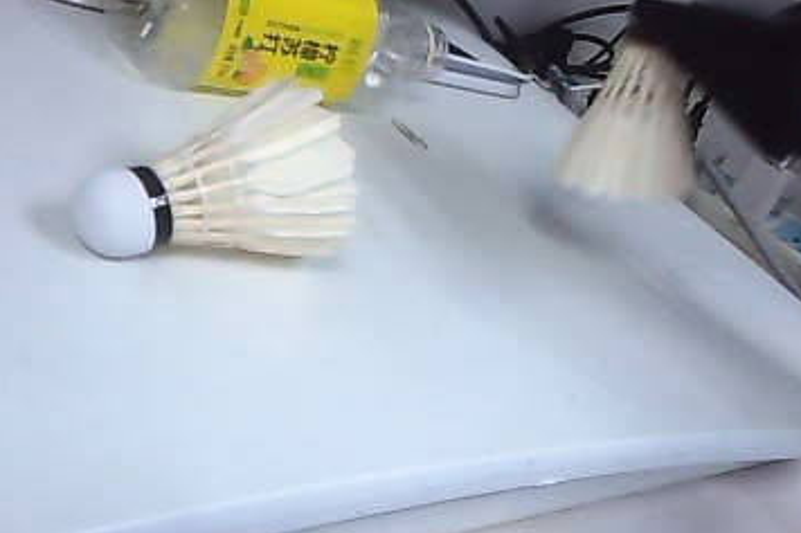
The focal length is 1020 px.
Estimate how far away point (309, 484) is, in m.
0.279
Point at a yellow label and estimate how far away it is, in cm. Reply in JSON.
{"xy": [298, 21], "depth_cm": 45.1}
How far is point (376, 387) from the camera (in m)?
0.331
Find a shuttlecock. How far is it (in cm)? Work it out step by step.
Location: (259, 183)
Endpoints: (108, 170), (351, 168)
Apparent span = √((351 − 108)² + (170 − 168)²) = 243 px
True span ≈ 7.7 cm
Depth = focal length × true span ÷ apparent span = 1020 × 7.7 ÷ 243 = 32.3 cm
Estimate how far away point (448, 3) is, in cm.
75.8
